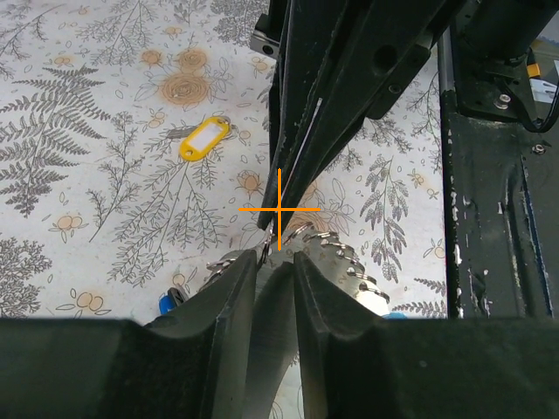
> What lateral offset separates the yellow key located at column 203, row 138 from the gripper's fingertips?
60 mm to the left.
